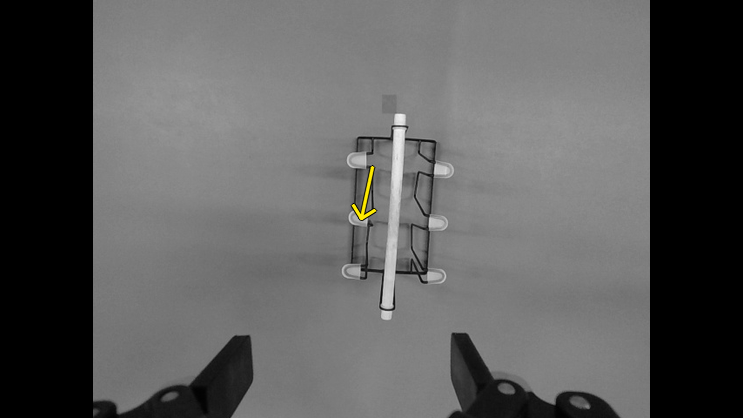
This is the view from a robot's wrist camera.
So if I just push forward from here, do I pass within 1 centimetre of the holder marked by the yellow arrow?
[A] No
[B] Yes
A
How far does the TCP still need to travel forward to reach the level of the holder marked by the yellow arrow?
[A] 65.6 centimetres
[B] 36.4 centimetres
B
